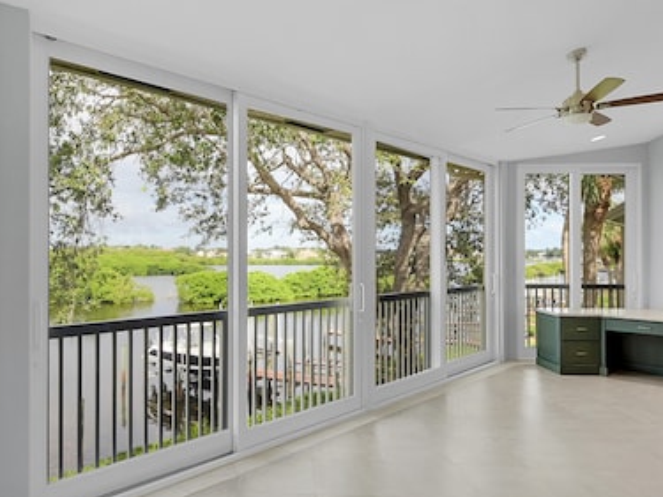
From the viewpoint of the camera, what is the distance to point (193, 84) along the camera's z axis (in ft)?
11.1

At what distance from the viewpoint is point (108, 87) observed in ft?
9.85

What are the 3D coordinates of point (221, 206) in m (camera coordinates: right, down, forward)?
(-0.72, -0.28, 3.54)

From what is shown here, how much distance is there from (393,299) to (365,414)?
1200mm

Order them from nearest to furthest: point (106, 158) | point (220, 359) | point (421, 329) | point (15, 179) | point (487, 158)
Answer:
point (15, 179) < point (106, 158) < point (220, 359) < point (421, 329) < point (487, 158)

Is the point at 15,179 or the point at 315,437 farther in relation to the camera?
the point at 315,437

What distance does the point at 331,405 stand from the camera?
438 cm

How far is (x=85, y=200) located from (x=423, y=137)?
357 cm

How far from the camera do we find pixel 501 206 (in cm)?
705

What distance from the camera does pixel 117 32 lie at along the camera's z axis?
271 cm

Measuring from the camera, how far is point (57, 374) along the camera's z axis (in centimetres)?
283

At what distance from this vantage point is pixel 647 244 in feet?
23.6

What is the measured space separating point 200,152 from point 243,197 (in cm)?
40

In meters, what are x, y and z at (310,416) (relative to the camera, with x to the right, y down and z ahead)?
(-0.17, 1.28, 4.18)

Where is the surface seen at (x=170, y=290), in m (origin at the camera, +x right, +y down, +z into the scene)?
(-1.00, 0.26, 3.30)

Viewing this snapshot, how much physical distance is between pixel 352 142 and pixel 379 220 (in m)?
0.80

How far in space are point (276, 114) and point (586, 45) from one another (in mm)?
2192

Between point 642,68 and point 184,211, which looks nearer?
point 184,211

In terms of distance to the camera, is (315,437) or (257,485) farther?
(315,437)

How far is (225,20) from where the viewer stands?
2.77 meters

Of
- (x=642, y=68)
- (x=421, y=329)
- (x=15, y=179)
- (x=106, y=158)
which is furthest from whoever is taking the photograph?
(x=421, y=329)

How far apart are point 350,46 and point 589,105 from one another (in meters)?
1.85

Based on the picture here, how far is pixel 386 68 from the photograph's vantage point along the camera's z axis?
3751 millimetres
